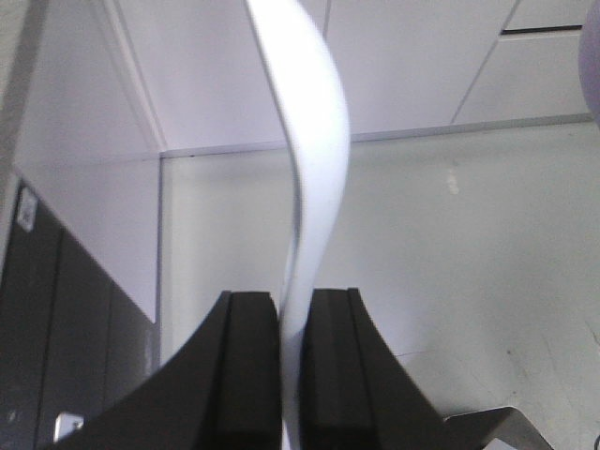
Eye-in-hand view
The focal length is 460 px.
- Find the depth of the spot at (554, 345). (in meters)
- around 1.142 meters
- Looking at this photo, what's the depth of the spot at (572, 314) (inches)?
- around 46.6 inches
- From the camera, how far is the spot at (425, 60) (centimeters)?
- around 109.4 centimeters
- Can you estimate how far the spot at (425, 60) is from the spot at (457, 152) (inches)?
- around 16.8 inches
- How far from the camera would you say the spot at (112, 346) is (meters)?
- around 0.746 meters
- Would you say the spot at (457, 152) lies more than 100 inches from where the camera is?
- no
